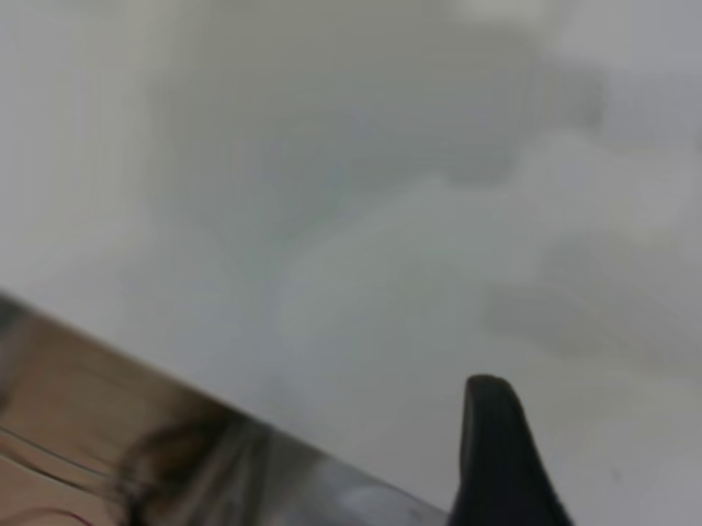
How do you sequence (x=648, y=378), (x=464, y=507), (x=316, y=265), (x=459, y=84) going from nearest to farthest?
(x=464, y=507) < (x=459, y=84) < (x=316, y=265) < (x=648, y=378)

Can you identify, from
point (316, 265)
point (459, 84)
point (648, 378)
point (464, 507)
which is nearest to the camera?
point (464, 507)

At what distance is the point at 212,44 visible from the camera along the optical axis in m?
0.236

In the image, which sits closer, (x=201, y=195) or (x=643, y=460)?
(x=201, y=195)

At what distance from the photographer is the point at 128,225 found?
262mm

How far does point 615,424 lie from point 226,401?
0.584 feet

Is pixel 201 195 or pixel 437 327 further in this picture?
pixel 437 327

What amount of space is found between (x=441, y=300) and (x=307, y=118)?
0.305ft

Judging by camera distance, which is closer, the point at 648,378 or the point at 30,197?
the point at 30,197

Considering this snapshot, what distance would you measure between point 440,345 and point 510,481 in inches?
7.97

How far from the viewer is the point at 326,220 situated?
26.4cm

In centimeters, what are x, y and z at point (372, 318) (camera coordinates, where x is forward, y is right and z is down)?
(28.3, 0.6, 2.0)

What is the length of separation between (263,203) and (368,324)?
68 millimetres

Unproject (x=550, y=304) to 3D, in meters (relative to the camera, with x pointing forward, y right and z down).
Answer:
(0.283, 0.080, 0.014)

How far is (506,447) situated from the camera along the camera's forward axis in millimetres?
97

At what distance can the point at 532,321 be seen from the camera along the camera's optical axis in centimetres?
28.6

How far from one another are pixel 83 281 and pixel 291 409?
103 mm

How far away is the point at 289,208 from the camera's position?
261 mm

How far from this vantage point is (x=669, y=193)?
0.264 m

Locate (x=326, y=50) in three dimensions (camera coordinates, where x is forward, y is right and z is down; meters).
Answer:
(0.238, -0.011, -0.078)

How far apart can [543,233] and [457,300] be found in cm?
4.4

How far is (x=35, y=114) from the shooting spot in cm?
24.3

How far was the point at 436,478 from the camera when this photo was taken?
32.2 cm
